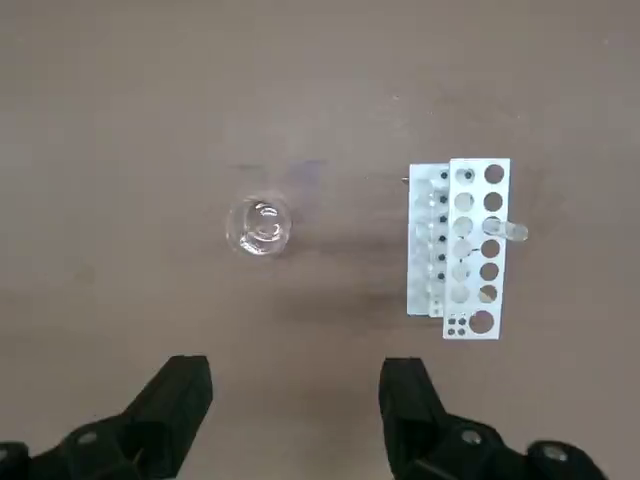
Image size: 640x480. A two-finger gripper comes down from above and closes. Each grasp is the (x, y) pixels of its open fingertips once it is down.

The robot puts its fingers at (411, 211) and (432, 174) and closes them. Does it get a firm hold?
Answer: No

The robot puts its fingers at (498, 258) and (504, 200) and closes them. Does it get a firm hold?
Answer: Yes

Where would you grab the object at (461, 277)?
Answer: [[511, 202], [515, 253]]

